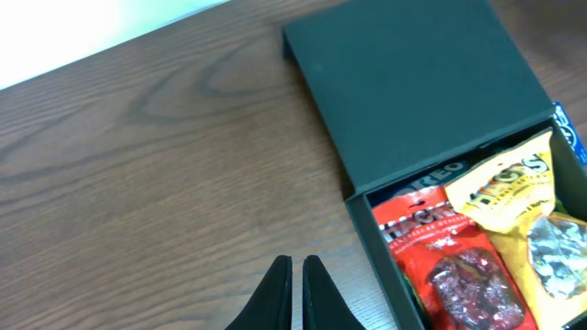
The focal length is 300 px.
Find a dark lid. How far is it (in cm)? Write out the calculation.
Pixel: (423, 82)
Edge pixels: (320, 110), (507, 34)
Apparent size = √((507 − 320)² + (110 − 34)²) = 202 px
Real size ≈ 19.8 cm
Distance = focal length × real size / apparent size = 300 × 19.8 / 202 = 29.4 cm
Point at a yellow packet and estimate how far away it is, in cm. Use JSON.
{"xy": [502, 193], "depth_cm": 26.4}
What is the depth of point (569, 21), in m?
0.38
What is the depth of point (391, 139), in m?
0.26
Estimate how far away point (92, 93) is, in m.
0.36
